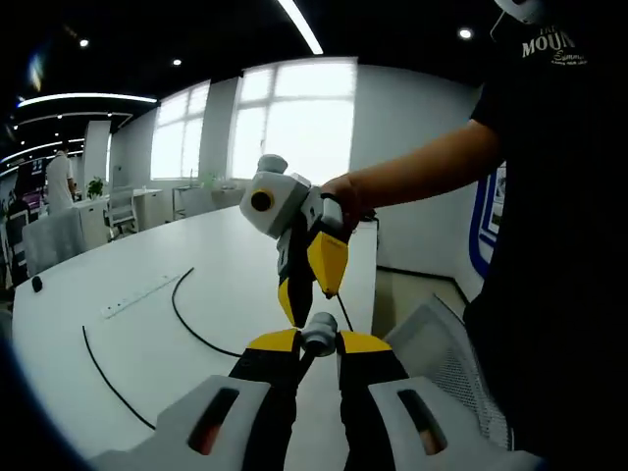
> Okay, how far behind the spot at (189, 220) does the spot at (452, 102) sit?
555 millimeters
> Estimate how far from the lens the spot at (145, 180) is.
3608 millimeters
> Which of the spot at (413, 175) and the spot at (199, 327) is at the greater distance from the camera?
the spot at (199, 327)
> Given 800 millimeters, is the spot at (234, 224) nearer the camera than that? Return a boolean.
false
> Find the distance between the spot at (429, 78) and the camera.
1727 millimeters
